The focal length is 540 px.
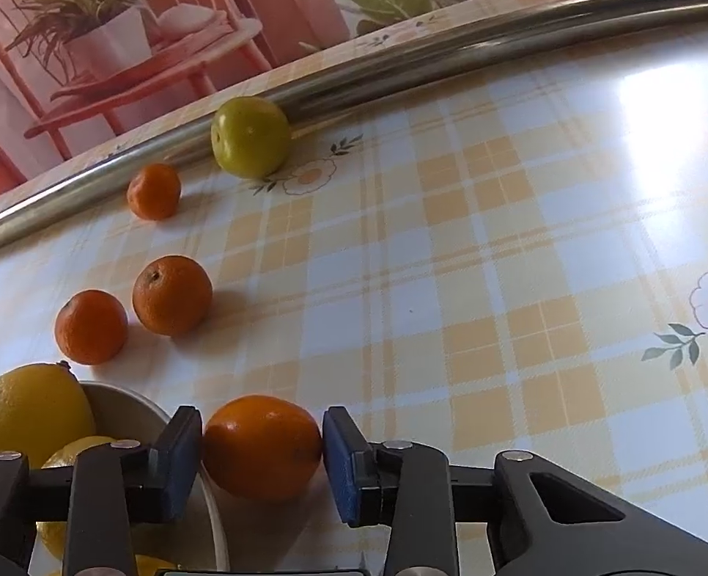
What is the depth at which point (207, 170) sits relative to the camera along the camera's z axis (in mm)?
344

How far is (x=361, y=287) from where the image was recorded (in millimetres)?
225

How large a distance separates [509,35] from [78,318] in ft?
0.910

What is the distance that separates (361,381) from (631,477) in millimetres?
99

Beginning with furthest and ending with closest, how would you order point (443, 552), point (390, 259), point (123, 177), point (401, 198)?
1. point (123, 177)
2. point (401, 198)
3. point (390, 259)
4. point (443, 552)

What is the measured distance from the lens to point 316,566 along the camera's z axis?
151 mm

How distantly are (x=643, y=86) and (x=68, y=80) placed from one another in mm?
813

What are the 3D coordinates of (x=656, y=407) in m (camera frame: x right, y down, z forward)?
(0.093, 0.035, 0.146)

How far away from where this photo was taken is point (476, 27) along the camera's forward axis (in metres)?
0.289

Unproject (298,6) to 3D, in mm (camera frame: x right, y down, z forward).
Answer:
(-63, -379, 673)

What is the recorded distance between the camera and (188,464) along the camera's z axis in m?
0.112

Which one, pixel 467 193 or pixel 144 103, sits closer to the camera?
pixel 467 193

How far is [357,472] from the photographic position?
0.325 feet

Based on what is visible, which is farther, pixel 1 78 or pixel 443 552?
pixel 1 78

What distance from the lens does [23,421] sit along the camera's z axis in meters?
0.165

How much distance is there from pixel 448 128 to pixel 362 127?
0.185ft

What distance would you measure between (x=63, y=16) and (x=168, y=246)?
1.986 feet

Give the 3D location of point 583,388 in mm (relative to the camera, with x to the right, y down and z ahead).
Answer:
(73, 31, 160)

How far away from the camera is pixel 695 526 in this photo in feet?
0.388

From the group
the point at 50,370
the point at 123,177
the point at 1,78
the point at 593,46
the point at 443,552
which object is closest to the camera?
the point at 443,552

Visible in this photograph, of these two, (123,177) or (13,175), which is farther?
(13,175)

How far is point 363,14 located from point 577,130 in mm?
530

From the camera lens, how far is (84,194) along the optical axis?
0.369m
